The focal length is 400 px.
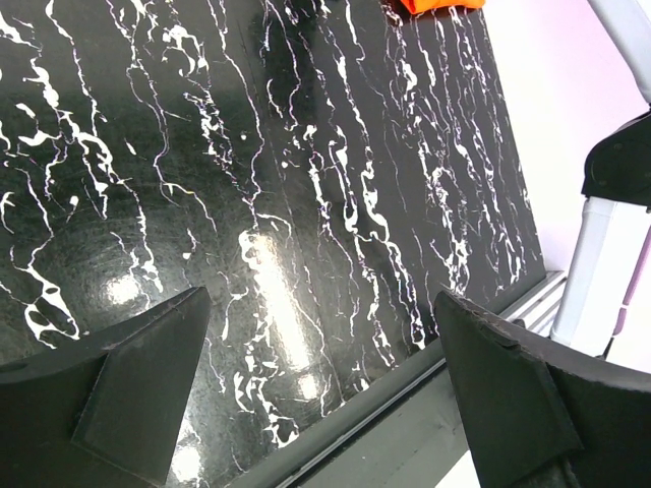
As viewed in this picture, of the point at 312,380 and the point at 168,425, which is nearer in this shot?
the point at 168,425

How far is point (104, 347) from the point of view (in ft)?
0.281

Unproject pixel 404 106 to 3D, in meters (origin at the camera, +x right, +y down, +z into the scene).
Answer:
(0.103, -0.189, 0.529)

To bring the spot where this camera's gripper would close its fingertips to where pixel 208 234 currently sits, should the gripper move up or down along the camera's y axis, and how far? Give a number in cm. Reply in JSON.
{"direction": "up", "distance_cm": 3.1}

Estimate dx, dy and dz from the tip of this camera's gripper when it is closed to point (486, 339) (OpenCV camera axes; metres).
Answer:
(0.044, 0.005, -0.044)

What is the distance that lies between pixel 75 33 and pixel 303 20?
233 millimetres

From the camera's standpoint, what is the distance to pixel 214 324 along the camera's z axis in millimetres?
341

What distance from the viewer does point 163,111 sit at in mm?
332

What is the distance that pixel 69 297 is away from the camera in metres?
0.278

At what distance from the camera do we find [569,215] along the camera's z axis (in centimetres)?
73.3

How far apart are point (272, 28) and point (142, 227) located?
0.249 meters

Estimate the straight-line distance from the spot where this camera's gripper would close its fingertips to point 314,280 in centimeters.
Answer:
26.2

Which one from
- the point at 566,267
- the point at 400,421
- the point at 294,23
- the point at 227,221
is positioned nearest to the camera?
the point at 227,221

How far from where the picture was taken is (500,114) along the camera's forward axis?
2.268ft

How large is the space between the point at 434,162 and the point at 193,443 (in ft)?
1.477

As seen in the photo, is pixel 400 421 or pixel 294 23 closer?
pixel 294 23

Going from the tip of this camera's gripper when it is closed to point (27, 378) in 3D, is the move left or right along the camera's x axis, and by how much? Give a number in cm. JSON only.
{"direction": "left", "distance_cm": 4.5}

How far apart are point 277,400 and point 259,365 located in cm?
3.8

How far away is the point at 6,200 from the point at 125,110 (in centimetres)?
10.8

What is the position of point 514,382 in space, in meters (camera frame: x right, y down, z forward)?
(0.043, 0.031, 0.090)

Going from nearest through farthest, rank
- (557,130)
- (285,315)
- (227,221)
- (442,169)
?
(227,221) → (285,315) → (442,169) → (557,130)

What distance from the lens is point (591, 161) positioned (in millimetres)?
372

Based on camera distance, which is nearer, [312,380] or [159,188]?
[159,188]

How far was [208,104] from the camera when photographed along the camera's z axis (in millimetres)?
357

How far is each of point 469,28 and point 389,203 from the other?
387 millimetres

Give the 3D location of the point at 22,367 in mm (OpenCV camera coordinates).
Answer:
(-57, 22, 73)

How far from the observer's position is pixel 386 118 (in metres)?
0.504
